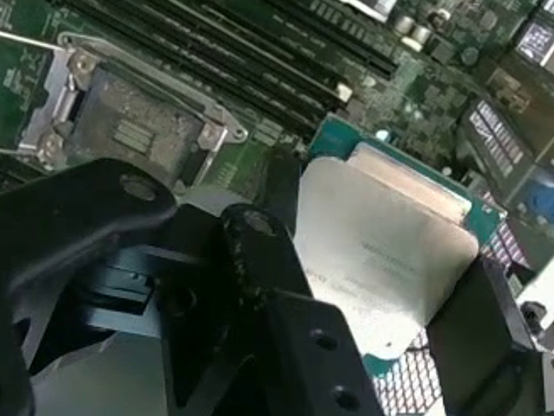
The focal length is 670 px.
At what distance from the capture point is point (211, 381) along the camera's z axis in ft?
0.316

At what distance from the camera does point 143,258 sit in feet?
0.333

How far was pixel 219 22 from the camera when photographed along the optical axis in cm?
33.3

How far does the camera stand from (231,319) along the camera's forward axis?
0.312 feet

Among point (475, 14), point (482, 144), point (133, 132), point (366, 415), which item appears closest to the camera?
point (366, 415)

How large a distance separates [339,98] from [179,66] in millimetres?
81

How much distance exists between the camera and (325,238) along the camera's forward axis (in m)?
0.141

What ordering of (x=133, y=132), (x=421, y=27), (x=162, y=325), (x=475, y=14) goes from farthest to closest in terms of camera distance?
1. (x=133, y=132)
2. (x=475, y=14)
3. (x=421, y=27)
4. (x=162, y=325)

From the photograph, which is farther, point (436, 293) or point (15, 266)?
point (436, 293)

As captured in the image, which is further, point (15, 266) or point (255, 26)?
point (255, 26)

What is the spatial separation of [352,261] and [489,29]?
0.223 metres

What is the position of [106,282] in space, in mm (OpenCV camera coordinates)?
(-25, 11, 102)

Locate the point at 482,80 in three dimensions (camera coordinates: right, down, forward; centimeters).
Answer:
(9.9, -6.2, 32.1)

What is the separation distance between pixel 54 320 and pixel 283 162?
0.060 meters

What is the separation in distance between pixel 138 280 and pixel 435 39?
261 mm

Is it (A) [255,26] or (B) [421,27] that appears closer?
(B) [421,27]

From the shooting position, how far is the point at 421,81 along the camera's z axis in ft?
1.108

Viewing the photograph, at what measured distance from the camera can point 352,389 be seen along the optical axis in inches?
3.08

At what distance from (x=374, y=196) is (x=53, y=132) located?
0.260 meters

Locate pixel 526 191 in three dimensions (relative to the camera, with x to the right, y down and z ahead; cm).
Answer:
(9.2, -0.6, 24.1)

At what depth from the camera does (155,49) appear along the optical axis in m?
0.340

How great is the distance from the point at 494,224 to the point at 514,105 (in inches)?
5.94

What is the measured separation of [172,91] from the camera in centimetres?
34.8
